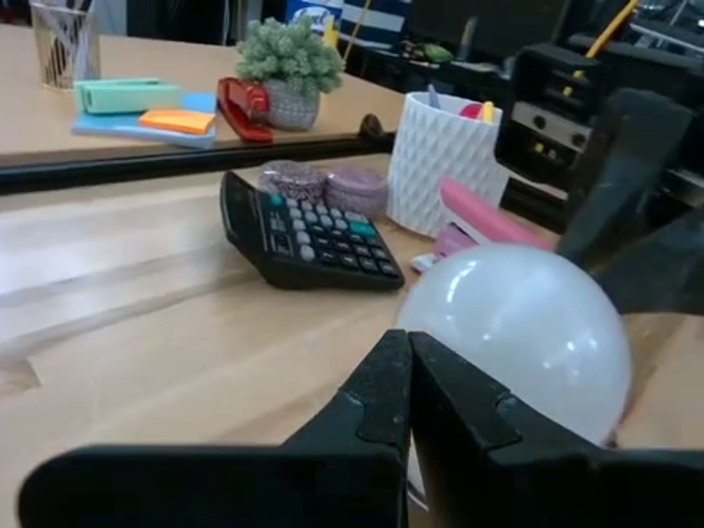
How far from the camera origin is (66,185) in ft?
1.39

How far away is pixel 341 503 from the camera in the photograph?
3.5 centimetres

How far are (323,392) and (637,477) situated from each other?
24.3 cm

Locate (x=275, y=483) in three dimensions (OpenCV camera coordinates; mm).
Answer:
(-6, 16, 34)

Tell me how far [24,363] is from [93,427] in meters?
0.06

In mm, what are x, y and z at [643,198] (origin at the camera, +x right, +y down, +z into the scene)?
(96, -22, 156)

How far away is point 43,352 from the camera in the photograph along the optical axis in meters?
0.25

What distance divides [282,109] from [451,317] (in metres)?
0.58

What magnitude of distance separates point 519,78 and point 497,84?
76.12 inches

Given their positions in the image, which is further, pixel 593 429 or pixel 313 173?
pixel 313 173

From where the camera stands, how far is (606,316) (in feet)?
0.40

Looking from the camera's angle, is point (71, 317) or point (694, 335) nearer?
point (71, 317)

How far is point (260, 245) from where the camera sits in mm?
333

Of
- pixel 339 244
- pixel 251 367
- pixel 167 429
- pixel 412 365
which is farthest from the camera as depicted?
pixel 339 244

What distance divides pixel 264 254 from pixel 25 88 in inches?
20.94

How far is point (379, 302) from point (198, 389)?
15.0cm

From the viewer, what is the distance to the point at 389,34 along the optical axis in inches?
94.53

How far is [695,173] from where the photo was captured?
0.547ft

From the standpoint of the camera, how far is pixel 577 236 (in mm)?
137

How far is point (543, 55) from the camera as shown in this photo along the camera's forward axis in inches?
7.86

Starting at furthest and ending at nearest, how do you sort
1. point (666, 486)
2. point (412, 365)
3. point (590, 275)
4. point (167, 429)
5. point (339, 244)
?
1. point (339, 244)
2. point (167, 429)
3. point (590, 275)
4. point (412, 365)
5. point (666, 486)

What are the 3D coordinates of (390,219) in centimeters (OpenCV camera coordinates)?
(4.0, -4.6, 48.7)

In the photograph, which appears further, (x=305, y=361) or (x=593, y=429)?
(x=305, y=361)
